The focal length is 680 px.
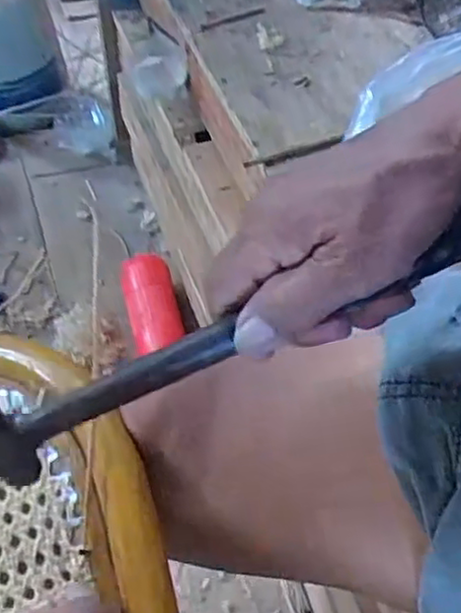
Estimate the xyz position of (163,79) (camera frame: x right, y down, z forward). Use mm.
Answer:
(-60, -208, 642)

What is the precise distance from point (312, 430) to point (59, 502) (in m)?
0.129

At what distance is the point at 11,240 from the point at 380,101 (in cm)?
51.8

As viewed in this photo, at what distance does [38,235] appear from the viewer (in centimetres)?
86.4

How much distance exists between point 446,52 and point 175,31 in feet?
0.846

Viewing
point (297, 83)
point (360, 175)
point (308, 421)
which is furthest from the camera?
point (297, 83)

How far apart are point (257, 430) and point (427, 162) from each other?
15.7 cm

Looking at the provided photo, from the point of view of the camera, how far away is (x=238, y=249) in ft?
0.870

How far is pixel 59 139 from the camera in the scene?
36.55 inches

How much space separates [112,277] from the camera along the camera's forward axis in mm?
803

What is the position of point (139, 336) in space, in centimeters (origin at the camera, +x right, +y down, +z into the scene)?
(-9.6, 3.3, 73.7)

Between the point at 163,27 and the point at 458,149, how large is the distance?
0.474 meters

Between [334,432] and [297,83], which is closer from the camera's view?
[334,432]

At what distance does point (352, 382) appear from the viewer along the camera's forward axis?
1.078 ft

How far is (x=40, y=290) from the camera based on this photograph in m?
0.800

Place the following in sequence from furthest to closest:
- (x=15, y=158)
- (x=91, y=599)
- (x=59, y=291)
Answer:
(x=15, y=158)
(x=59, y=291)
(x=91, y=599)

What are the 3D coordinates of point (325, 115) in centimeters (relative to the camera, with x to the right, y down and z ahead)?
(7.9, -15.7, 56.7)

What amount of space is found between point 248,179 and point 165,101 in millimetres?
132

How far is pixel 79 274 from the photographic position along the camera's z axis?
0.802 metres

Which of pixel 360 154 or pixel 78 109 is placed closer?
pixel 360 154

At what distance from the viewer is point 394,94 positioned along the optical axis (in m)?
0.503

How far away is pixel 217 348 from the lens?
0.272 m

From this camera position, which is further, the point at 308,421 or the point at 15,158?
the point at 15,158
